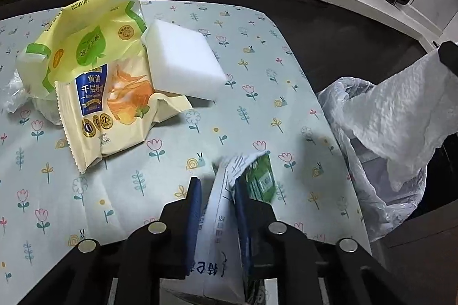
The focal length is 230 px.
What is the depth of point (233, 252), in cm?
10.1
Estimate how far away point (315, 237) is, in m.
0.202
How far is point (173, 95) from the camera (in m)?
0.221
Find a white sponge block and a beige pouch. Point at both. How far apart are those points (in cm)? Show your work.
White sponge block: pixel (183, 65), depth ≈ 20.9 cm
Beige pouch: pixel (109, 108), depth ≈ 21.1 cm
Gap across the image ≈ 8.3 cm
Depth gap = 21.1 − 20.9 = 0.2 cm
Distance = √(gap across the image² + depth gap²) = √(8.3² + 0.2²) = 8.3 cm
